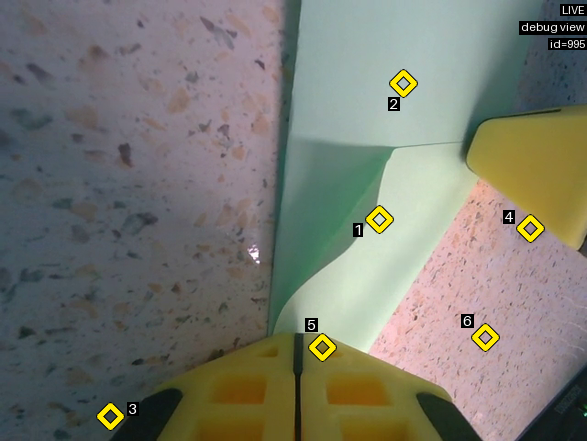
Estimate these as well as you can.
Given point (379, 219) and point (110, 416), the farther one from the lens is point (379, 219).
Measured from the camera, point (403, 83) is 3.5 inches away.
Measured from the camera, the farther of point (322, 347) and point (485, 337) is point (485, 337).
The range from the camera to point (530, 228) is 6.5 inches.
